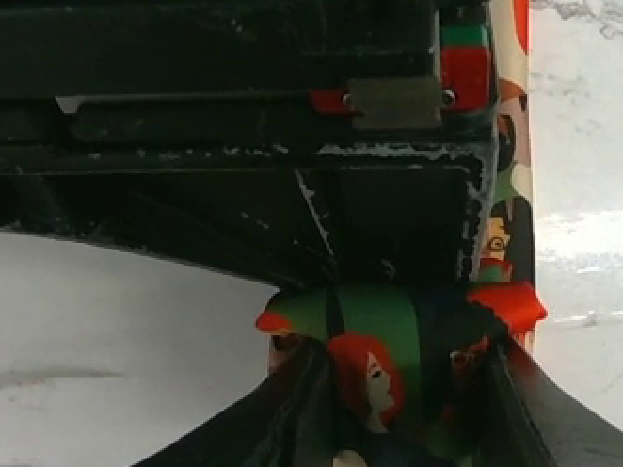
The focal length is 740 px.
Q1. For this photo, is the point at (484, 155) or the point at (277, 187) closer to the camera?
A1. The point at (484, 155).

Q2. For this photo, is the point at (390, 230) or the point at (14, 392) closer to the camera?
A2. The point at (390, 230).

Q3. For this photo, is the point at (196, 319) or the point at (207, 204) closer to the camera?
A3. The point at (207, 204).

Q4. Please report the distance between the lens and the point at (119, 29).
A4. 2.8 in.

